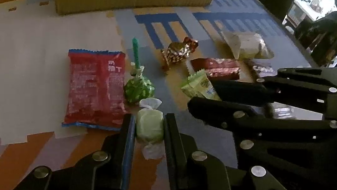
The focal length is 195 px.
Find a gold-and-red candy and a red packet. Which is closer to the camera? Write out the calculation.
Gold-and-red candy: at (178, 51), depth ≈ 19.7 cm
Red packet: at (96, 90), depth ≈ 15.2 cm
Comparison: 15.2 < 19.7
Closer: red packet
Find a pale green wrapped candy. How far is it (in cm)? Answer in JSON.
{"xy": [150, 129], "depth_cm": 11.9}
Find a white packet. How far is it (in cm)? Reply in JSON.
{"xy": [246, 44], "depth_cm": 21.6}
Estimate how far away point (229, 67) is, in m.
0.193
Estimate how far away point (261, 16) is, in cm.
32.4
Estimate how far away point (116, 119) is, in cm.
14.6
